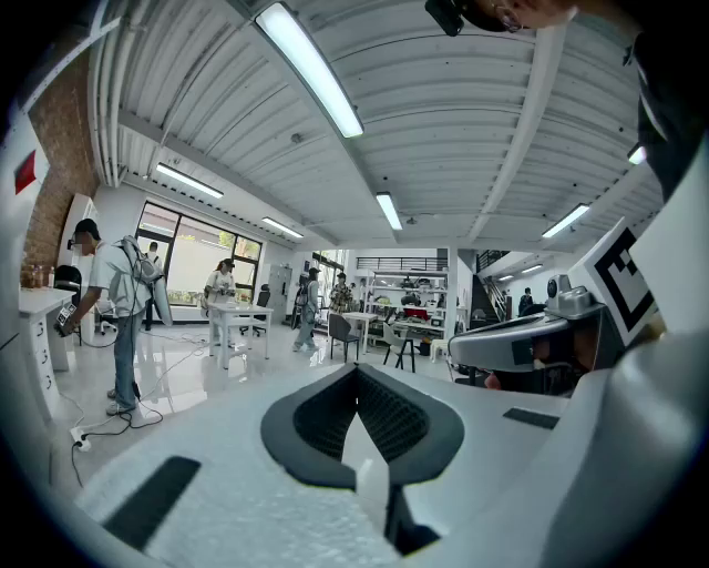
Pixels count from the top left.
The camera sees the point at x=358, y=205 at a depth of 317 centimeters.
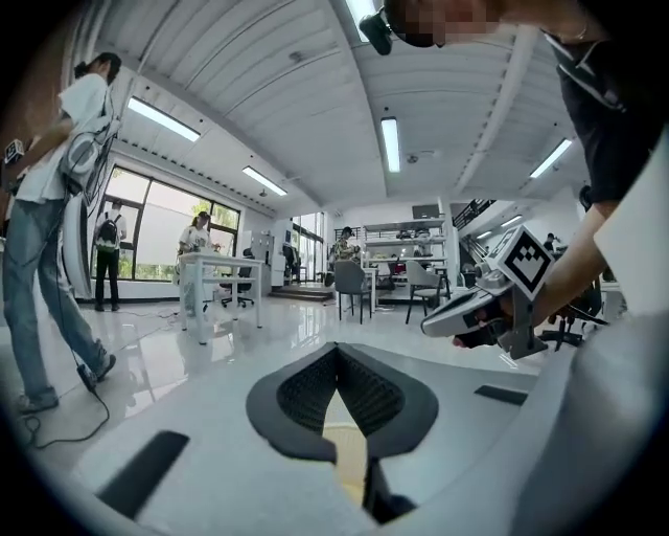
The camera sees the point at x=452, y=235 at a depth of 320 centimeters.
